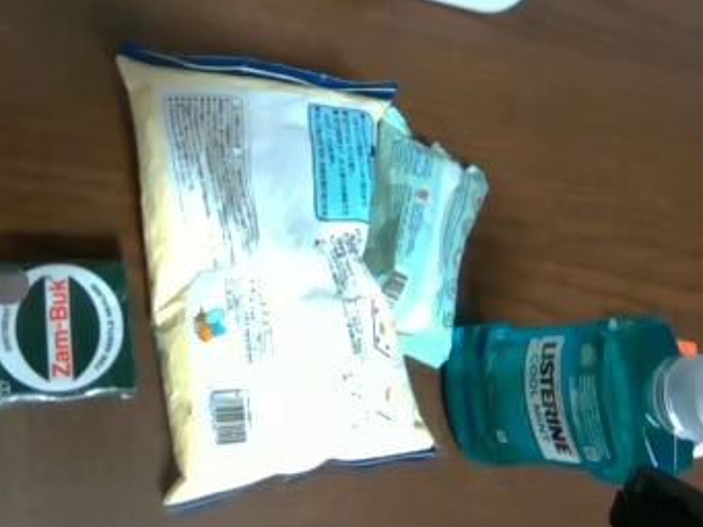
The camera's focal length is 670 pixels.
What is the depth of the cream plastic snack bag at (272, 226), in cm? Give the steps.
True span ≈ 19.3 cm
Edge pixels: (255, 63), (299, 473)
Span in the image = √((299 - 255)² + (473 - 63)²) = 412 px
Distance = focal length × true span / span in the image = 670 × 19.3 / 412 = 31.4 cm
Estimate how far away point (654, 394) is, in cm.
26.1
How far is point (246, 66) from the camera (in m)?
0.317
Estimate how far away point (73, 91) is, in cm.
33.6
